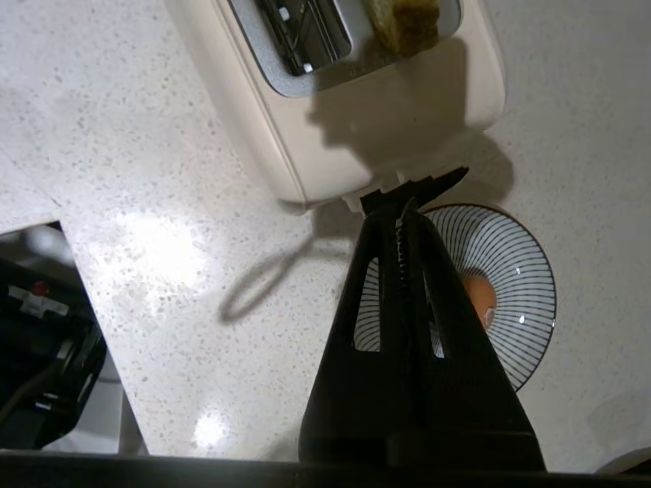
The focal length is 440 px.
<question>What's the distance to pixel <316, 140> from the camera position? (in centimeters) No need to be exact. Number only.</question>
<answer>18</answer>
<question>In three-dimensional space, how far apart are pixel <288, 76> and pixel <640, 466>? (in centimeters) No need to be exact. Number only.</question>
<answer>54</answer>
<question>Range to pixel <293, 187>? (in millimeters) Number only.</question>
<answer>189</answer>
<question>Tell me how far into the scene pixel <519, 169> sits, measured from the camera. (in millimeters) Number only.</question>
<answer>378</answer>
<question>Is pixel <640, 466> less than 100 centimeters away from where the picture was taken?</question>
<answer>yes</answer>
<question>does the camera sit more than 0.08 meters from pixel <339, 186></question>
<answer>yes</answer>
